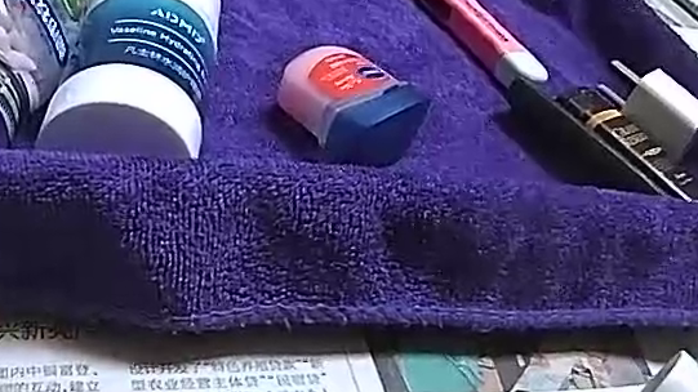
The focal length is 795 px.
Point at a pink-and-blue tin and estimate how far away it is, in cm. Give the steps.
Pixel: (352, 103)
Opposite edges: (283, 69), (410, 146)
Apparent size = sqrt((410 - 283)^2 + (146 - 69)^2) = 149 px
Actual size ≈ 4.1 cm
Distance = focal length * actual size / apparent size = 795 * 4.1 / 149 = 21.9 cm
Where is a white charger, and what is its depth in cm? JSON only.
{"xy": [662, 110], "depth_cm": 25.2}
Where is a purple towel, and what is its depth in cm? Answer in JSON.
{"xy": [139, 220], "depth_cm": 14.4}
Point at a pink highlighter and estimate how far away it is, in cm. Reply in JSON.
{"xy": [469, 19], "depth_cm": 27.3}
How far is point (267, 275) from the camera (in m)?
0.161
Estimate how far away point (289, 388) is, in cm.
16.8
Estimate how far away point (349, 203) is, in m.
0.159
